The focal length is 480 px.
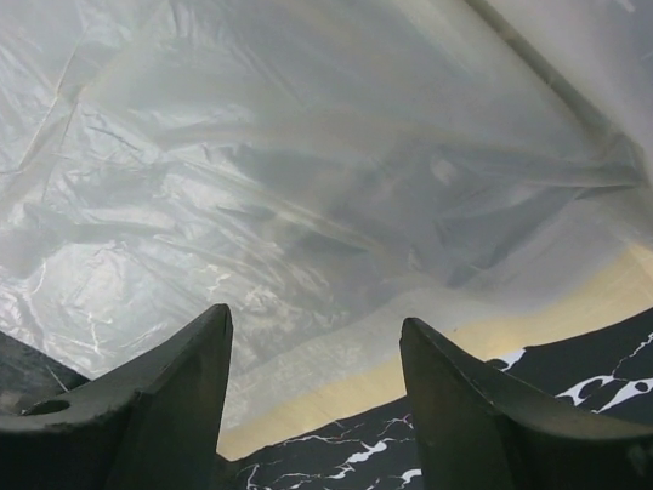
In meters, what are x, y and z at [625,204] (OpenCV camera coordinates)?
(0.090, -0.012, 0.144)

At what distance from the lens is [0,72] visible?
135 mm

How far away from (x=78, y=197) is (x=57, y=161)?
0.53 inches

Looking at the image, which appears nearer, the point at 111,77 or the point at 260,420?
the point at 111,77

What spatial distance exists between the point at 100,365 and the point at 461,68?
0.662ft

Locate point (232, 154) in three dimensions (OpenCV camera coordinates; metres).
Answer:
(-0.029, -0.027, 0.145)

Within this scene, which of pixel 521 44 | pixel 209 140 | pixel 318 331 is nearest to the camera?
pixel 521 44

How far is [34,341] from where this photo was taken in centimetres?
21.5

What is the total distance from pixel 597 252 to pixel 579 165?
0.04m

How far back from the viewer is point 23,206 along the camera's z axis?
0.542ft

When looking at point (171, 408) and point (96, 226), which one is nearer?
point (171, 408)

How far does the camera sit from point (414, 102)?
0.13m

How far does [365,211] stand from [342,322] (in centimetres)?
5.4

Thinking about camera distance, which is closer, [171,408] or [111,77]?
[171,408]

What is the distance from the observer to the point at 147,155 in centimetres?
14.8

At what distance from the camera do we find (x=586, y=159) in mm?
136

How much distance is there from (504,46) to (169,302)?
0.15 metres

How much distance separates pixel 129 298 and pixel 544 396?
160 millimetres

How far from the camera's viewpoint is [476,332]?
0.18 meters

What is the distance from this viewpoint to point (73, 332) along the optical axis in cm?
20.8

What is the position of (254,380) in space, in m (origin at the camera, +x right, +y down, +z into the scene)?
(-0.034, 0.063, 0.218)

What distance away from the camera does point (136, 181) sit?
15.4 cm

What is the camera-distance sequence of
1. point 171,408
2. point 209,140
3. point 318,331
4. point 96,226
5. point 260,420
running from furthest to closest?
point 260,420, point 318,331, point 96,226, point 209,140, point 171,408
